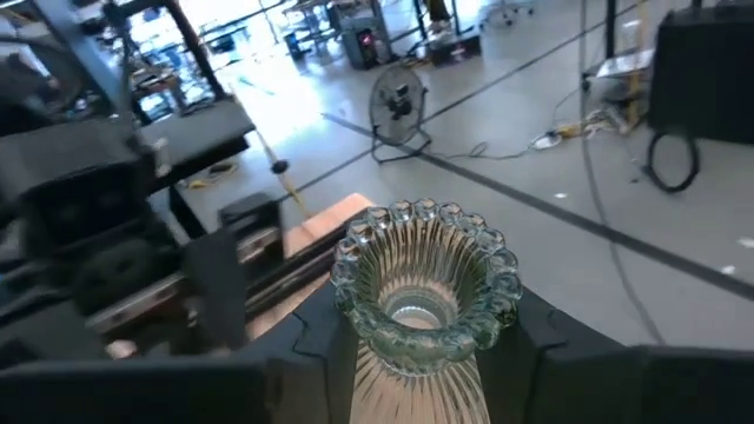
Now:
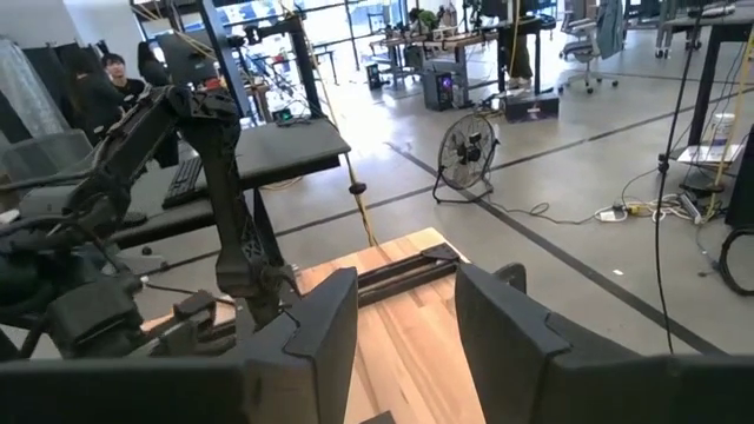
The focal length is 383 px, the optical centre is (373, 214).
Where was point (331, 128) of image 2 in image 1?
[235, 108]
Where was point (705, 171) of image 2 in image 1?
[623, 81]
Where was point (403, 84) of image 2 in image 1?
[326, 49]
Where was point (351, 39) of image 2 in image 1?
[262, 11]
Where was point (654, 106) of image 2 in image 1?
[570, 27]
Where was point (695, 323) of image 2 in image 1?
[635, 228]
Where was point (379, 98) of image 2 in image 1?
[305, 68]
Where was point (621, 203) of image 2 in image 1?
[553, 127]
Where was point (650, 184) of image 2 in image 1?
[577, 104]
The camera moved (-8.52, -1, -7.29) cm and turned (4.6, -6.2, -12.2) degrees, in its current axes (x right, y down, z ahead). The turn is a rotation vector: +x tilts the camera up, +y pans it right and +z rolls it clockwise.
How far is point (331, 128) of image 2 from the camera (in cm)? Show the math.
Same point in image 1: (235, 108)
Lens distortion: small
With the camera's turn undone = (235, 108) rotated by (-4.6, 6.2, 12.2) degrees = (303, 122)
Parallax in x = 303 - 331 = -28 px
Pixels from centre = 303 - 373 = -70 px
Depth = (focal length * move right - pixels from centre * move ahead) / parallax = (383 * (-8.52) - (-70) * (-7.29)) / (-28) = (-3263.16 - 510.3) / (-28) = -3773.46 / (-28) = 134.8 cm
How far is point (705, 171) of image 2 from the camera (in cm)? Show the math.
Same point in image 1: (623, 81)
Lens distortion: small
With the camera's turn undone = (623, 81) rotated by (-4.6, 6.2, 12.2) degrees = (702, 168)
Parallax in x = 702 - 705 = -3 px, too small to triangulate
Estimated depth ≈ 232.0 cm
